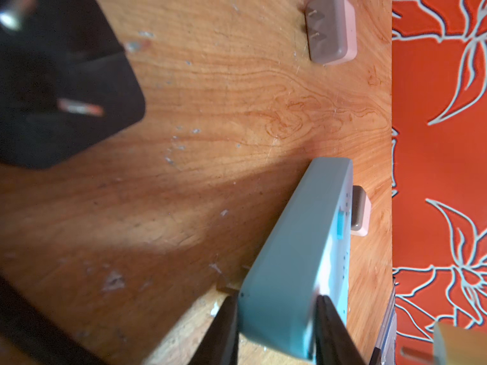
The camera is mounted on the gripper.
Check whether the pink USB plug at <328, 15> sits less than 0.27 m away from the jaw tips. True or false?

true

